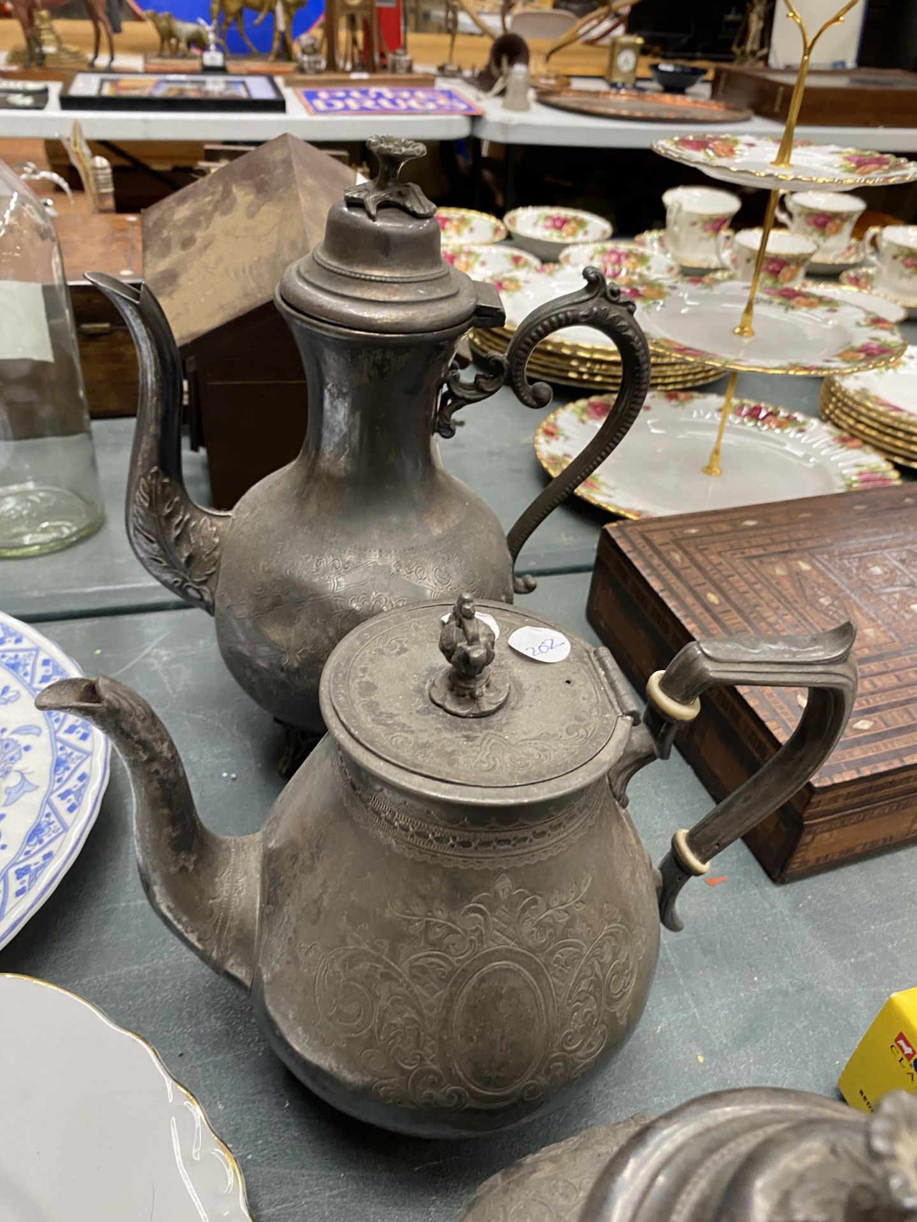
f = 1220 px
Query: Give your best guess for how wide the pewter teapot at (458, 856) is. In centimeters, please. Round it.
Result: 24 cm
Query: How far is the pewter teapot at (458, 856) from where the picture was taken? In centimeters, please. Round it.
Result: 42 cm
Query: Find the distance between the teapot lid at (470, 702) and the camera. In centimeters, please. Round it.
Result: 43 cm
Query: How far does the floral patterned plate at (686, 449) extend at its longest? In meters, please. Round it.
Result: 0.24 m
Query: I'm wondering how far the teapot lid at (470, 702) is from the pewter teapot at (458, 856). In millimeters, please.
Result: 53 mm
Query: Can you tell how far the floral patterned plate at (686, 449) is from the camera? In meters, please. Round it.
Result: 0.82 m
